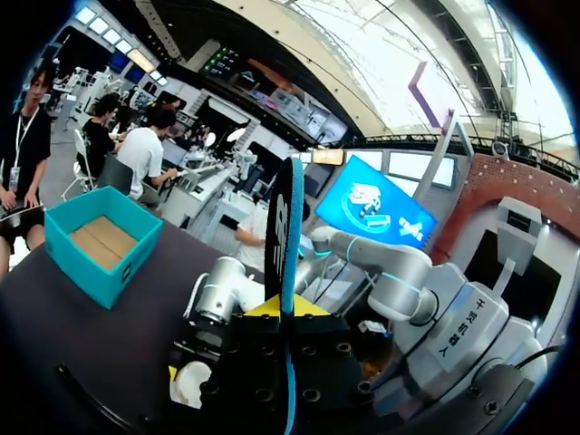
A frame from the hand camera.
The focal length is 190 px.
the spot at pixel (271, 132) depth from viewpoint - 6.94 metres
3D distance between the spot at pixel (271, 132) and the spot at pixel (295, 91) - 1.94 metres
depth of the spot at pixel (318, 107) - 6.16 metres
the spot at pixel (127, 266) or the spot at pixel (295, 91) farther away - the spot at pixel (295, 91)
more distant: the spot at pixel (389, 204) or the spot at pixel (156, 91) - the spot at pixel (156, 91)
